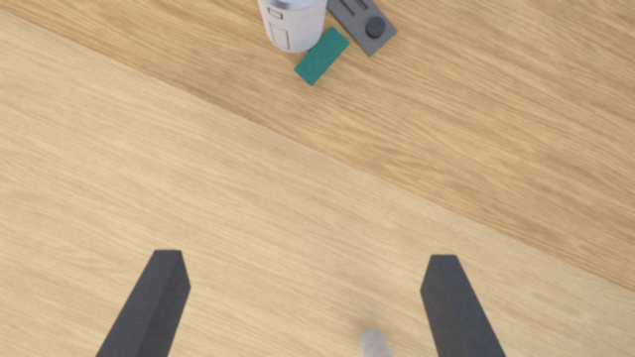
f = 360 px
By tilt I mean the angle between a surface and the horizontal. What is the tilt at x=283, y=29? 90 deg
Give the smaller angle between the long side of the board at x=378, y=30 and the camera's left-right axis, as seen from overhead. 48 deg
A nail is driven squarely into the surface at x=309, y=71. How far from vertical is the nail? 1 deg
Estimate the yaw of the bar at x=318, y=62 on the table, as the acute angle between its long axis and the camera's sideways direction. 48 deg
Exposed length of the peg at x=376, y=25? 0.4 inches
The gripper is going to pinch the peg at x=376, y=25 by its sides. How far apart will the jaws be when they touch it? 0.8 inches
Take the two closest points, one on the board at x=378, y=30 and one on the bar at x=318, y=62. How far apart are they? 0.3 inches
